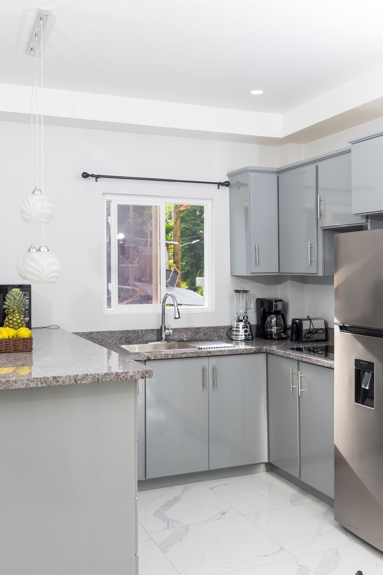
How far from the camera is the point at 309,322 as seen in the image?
146 inches

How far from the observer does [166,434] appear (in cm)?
327

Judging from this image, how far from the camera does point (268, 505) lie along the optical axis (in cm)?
306

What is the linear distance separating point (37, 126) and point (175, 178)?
3.51ft

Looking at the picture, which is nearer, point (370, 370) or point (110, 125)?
point (370, 370)

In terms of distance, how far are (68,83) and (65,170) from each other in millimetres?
597

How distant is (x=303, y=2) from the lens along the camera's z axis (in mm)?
2254

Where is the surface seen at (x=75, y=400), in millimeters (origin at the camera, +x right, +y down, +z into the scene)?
(-425, 412, 1828)

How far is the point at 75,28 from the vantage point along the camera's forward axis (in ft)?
8.14

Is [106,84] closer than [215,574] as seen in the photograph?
No

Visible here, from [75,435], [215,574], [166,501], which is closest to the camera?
[75,435]

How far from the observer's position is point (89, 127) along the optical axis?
11.7ft

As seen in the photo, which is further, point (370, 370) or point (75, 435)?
point (370, 370)

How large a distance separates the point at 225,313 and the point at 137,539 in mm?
2318

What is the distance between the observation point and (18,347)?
230 cm

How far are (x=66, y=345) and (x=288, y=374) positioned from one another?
1.50m

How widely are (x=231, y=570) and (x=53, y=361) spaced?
1.34 m

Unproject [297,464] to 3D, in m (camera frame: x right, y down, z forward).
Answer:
(0.68, 1.13, 3.19)

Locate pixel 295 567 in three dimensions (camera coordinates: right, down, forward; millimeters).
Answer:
(497, 1336, 2387)

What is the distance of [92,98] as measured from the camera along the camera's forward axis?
339 centimetres

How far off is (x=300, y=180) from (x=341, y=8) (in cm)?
136

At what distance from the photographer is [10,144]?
3396 mm

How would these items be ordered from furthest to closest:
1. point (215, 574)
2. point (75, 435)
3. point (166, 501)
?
point (166, 501), point (215, 574), point (75, 435)
